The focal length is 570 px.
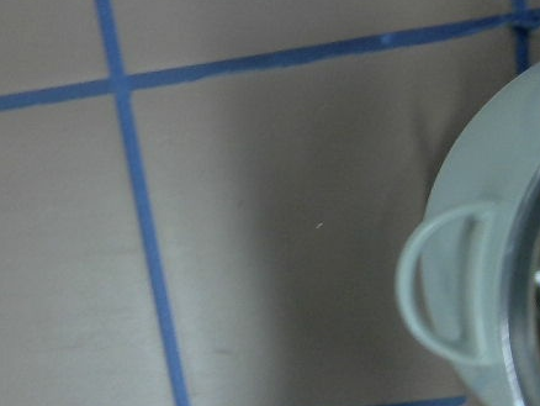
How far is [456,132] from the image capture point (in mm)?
393

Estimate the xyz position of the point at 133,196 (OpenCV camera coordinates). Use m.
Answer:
(-0.097, -0.004, 0.400)

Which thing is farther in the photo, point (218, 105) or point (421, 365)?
point (421, 365)

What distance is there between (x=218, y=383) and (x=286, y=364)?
5.2cm

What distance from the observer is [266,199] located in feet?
1.315

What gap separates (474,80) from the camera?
0.388m

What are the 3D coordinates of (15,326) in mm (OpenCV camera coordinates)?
(-190, 92, 414)

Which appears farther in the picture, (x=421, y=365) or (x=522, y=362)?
(x=421, y=365)

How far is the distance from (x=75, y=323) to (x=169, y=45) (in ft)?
0.696

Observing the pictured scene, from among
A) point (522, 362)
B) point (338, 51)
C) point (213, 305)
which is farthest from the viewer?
point (213, 305)

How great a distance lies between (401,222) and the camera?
0.402 metres

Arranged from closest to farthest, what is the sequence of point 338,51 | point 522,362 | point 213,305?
1. point 522,362
2. point 338,51
3. point 213,305

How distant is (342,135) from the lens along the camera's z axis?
39.4cm

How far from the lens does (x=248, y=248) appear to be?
0.406 m

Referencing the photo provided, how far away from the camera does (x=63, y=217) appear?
1.320ft

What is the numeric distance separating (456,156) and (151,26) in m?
0.217

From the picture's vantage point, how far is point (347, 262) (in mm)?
407

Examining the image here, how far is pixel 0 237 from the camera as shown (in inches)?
15.94

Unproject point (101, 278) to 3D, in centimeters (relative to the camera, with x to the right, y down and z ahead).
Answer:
(-12.3, 5.5, 40.9)

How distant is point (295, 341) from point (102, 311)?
14.3cm

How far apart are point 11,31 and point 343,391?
0.347 meters

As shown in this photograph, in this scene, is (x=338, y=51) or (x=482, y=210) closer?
(x=482, y=210)

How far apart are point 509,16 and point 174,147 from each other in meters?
0.237
